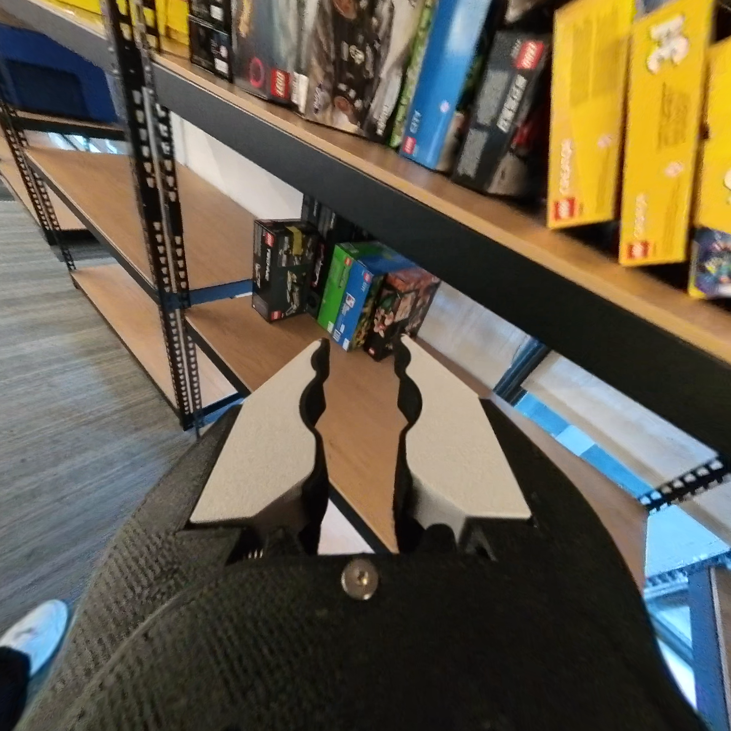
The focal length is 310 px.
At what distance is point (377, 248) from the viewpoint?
2.828ft

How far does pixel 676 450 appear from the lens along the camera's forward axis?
78.6cm

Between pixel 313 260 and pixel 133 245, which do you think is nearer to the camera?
pixel 313 260

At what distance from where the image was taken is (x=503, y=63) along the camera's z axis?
33.1 centimetres

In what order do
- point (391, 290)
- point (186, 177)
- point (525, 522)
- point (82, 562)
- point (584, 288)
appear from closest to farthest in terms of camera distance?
point (525, 522)
point (584, 288)
point (391, 290)
point (82, 562)
point (186, 177)

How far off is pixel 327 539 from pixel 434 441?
3.771ft

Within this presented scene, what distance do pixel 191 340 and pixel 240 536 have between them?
3.303 ft

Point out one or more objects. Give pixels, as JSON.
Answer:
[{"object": "slotted black post", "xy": [158, 198]}]

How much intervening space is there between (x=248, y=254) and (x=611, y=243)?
3.713 ft

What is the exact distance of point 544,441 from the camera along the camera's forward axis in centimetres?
87.1

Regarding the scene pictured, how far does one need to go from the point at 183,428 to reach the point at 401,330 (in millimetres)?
1016

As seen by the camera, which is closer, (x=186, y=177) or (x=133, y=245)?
(x=133, y=245)

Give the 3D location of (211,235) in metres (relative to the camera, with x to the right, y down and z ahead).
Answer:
(-0.597, -0.506, 1.193)

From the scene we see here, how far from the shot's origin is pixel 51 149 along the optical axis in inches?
52.77

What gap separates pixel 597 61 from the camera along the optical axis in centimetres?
28.2

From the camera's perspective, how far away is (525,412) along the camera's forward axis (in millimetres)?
1033

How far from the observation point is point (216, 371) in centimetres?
144.3

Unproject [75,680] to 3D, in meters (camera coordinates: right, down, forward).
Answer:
(-0.041, 0.044, 0.043)
